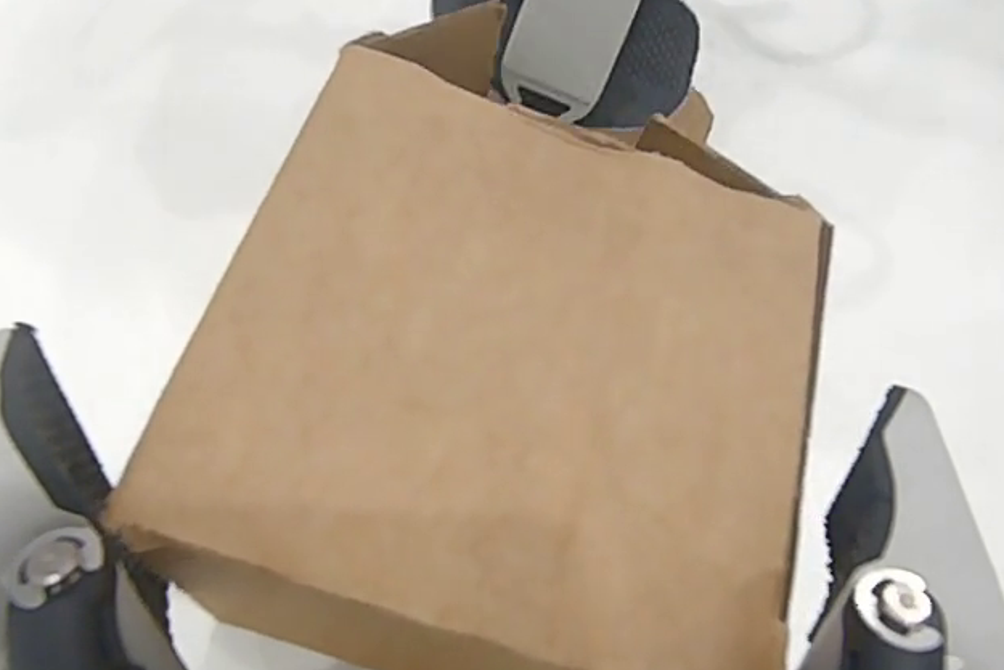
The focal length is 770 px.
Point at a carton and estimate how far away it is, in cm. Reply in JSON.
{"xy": [487, 402], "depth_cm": 9.6}
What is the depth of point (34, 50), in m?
0.206
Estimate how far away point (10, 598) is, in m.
0.076
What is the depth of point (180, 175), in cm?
19.7
